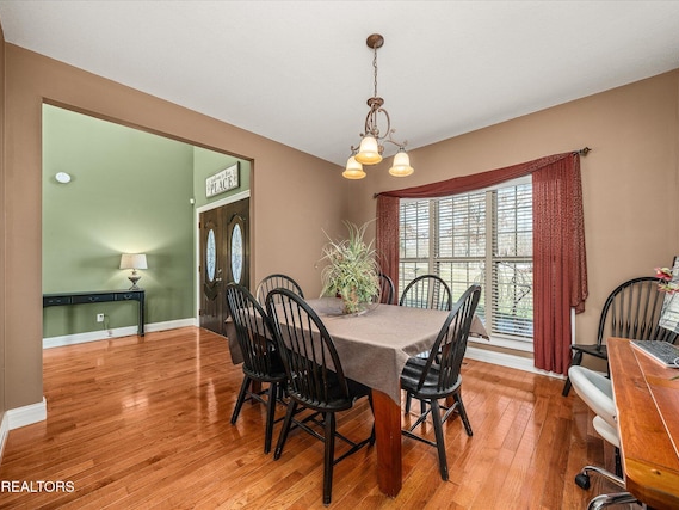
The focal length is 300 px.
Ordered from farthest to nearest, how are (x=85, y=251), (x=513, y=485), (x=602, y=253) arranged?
(x=85, y=251) → (x=602, y=253) → (x=513, y=485)

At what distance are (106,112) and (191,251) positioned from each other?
3.27 metres

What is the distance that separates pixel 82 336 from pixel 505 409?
17.6 feet

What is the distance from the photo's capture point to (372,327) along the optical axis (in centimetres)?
184

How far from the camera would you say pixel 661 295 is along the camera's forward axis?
2.36 meters

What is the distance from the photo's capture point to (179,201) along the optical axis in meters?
5.39

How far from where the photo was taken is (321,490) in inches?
60.6

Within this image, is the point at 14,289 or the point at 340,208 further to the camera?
the point at 340,208

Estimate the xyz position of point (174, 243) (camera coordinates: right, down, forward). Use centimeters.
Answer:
(-287, -21, 535)

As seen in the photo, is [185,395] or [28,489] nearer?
[28,489]

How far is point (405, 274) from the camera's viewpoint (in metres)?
4.12

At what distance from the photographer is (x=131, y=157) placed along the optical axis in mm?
4910

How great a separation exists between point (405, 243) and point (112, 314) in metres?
4.54

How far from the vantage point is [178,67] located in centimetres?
241

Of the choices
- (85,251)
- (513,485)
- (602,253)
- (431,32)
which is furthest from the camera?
(85,251)

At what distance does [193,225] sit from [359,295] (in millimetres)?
4394

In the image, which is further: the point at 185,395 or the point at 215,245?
the point at 215,245

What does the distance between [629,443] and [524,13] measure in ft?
7.54

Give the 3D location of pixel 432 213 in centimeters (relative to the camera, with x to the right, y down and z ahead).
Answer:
(122, -55, 387)

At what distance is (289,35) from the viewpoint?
2056 mm

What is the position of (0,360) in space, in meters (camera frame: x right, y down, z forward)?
(-2.15, 0.67, 1.98)

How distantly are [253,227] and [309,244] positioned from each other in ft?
2.87

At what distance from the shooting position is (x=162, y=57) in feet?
7.56
